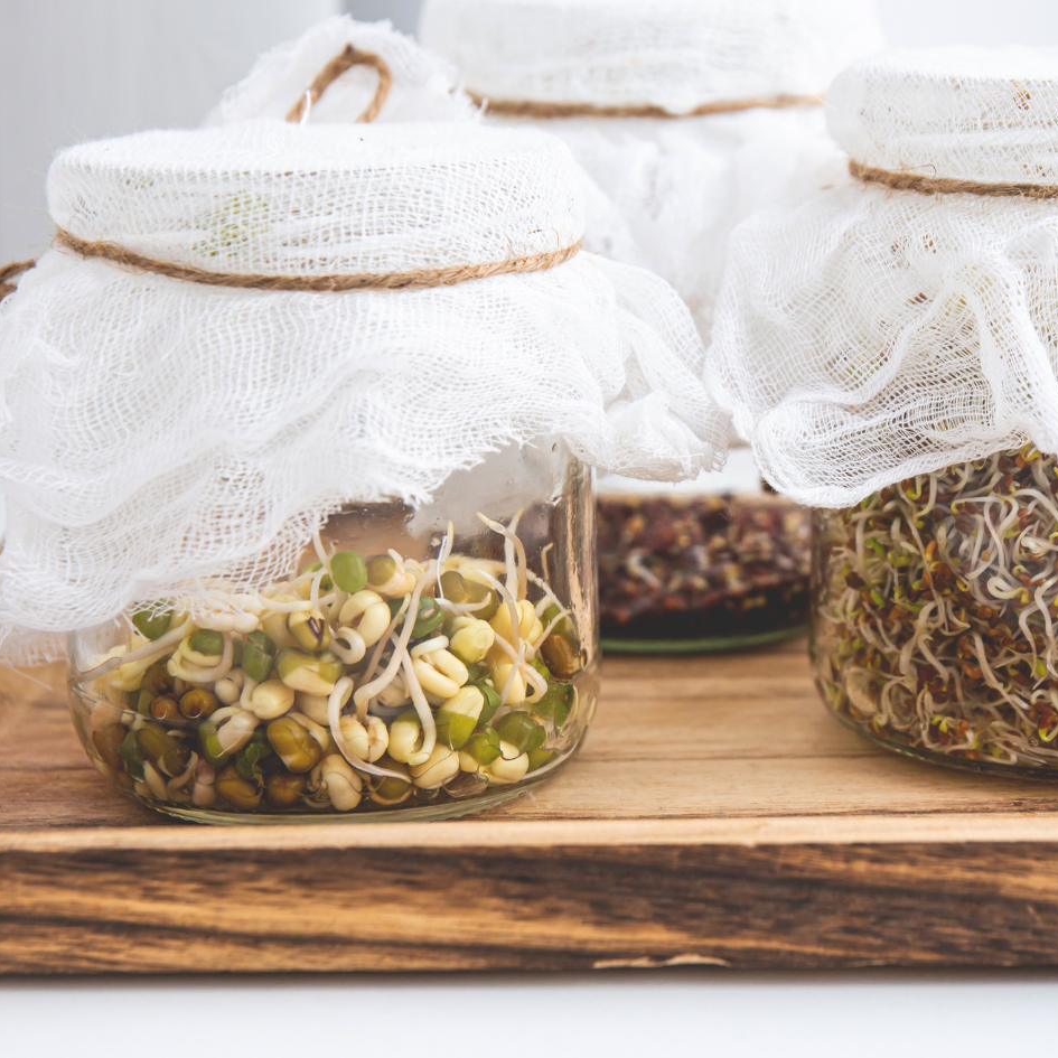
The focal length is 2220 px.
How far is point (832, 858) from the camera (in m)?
0.394
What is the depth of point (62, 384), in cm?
40.0
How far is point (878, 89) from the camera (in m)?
0.418
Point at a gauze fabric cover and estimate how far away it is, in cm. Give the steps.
Pixel: (355, 86)
Endpoints: (225, 92), (453, 77)
Size in pixels = sqrt((453 - 225)^2 + (92 - 77)^2) = 228 px
Actual size ≈ 5.0 cm
Distance from the camera = focal length * actual size / size in pixels = 2220 * 5.0 / 228 = 48.7 cm
